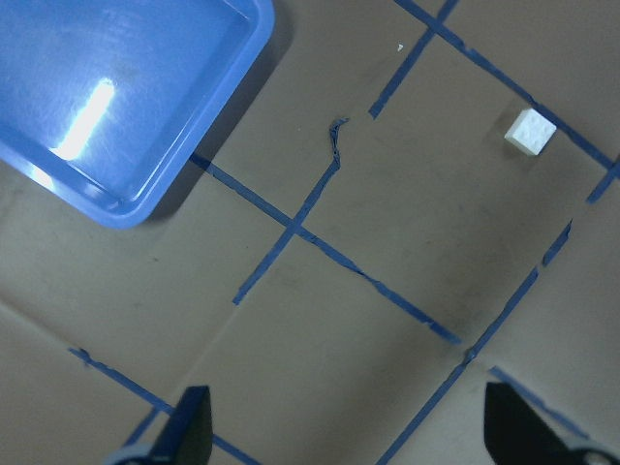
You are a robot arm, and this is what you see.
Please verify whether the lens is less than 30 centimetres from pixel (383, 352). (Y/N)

N

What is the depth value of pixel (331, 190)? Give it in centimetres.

45.6

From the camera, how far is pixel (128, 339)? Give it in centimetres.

47.1

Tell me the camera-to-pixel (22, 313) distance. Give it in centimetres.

46.3

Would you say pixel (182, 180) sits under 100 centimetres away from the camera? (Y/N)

Y

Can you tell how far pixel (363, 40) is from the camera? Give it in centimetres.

43.6

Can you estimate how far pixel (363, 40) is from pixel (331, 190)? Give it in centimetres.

14.9

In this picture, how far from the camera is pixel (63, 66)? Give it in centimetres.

42.9

